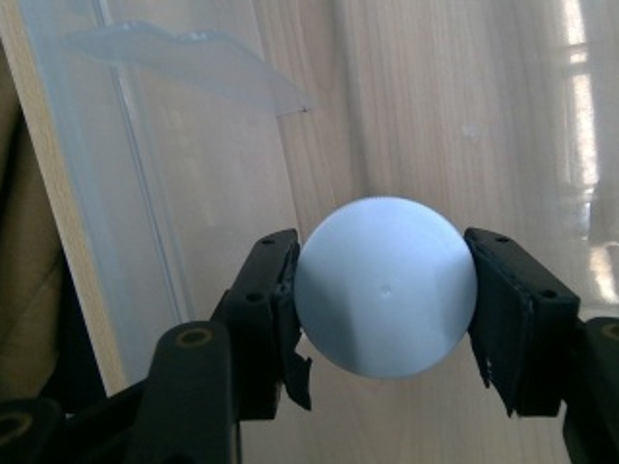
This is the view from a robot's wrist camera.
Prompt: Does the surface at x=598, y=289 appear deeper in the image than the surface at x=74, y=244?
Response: No.

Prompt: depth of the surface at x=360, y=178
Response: 15.6 centimetres.

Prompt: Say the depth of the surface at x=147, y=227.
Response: 17.4 centimetres.

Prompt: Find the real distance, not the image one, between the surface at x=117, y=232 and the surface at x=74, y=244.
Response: 2.0 centimetres.

